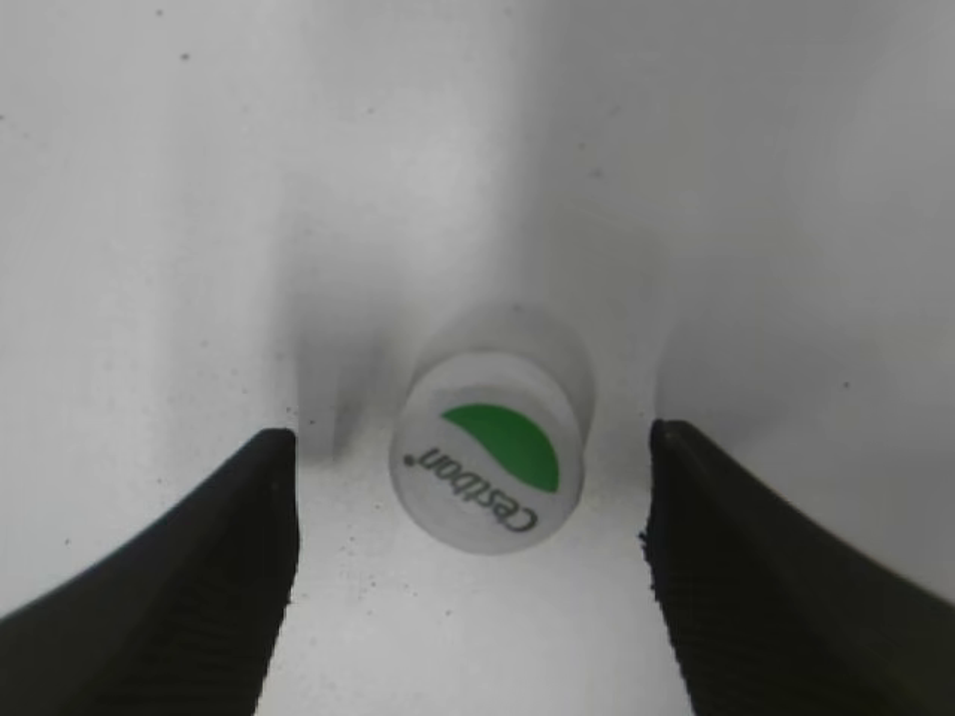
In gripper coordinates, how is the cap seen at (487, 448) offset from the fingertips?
0.2 centimetres right, 1.2 centimetres up, 0.8 centimetres back
